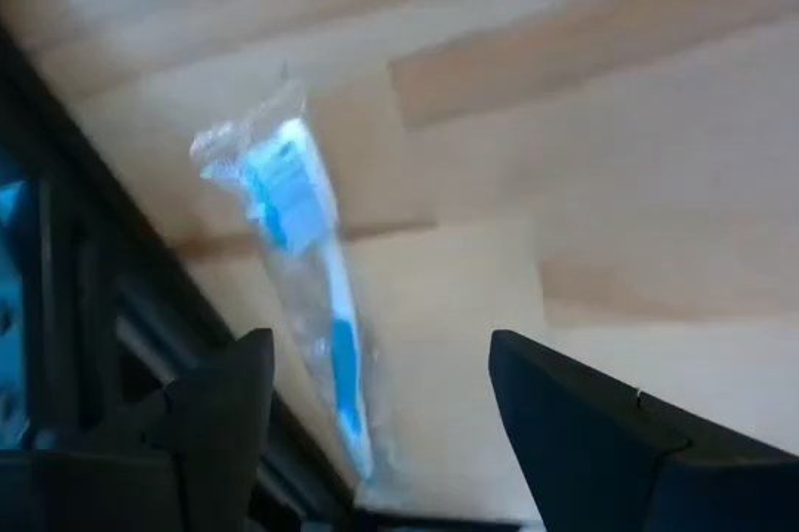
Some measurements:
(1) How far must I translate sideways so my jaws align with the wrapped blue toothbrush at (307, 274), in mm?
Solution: 18mm to the left.
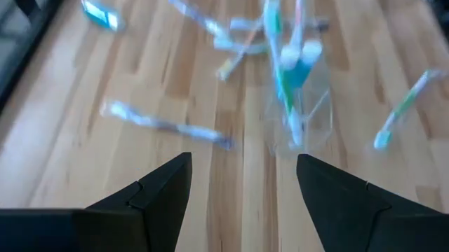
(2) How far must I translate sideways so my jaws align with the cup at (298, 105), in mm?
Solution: 100mm to the right.
